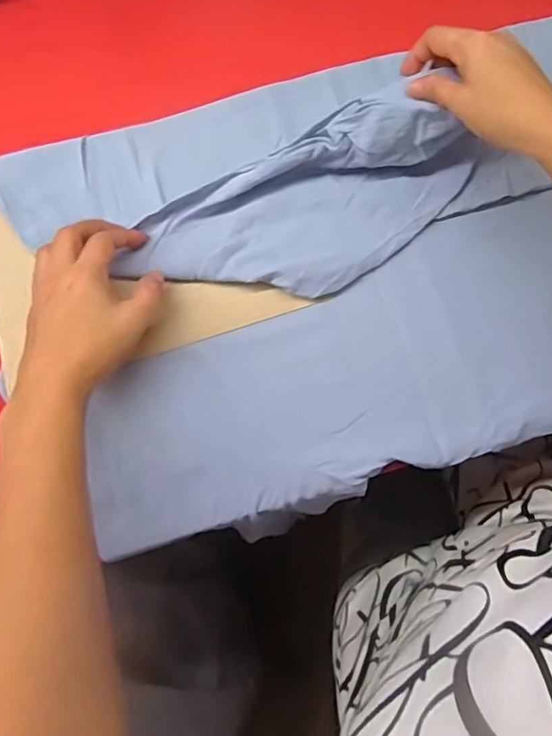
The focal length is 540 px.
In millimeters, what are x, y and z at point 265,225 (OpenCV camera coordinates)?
(-8, -120, 439)

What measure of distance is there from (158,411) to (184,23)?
14.56 inches

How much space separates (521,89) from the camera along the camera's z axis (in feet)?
0.985

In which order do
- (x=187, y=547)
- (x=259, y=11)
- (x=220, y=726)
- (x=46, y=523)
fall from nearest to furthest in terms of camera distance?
(x=46, y=523)
(x=259, y=11)
(x=220, y=726)
(x=187, y=547)

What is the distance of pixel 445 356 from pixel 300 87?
0.889ft

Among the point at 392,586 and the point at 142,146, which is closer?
the point at 142,146

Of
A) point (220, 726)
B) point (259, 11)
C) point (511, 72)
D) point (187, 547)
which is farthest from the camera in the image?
point (187, 547)

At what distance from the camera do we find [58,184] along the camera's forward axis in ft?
1.575

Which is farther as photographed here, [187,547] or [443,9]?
[187,547]

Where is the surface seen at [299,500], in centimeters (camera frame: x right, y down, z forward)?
(2.2, 9.1, 44.0)

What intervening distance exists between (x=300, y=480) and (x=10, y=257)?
0.970ft

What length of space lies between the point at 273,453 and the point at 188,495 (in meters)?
0.066

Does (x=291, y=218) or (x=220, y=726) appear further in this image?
(x=220, y=726)

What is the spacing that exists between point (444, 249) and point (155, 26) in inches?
14.14

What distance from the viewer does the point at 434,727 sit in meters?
0.247

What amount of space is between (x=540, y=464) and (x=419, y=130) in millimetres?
345

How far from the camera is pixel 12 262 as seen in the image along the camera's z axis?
1.591 feet

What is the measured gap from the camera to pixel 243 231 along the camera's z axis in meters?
0.441

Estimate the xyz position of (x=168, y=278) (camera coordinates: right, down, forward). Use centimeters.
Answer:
(-8.1, -7.8, 44.9)

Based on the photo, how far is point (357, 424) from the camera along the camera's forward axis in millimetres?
436

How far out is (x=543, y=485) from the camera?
507 mm

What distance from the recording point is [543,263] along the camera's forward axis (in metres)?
0.417

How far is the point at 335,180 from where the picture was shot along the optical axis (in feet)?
1.428
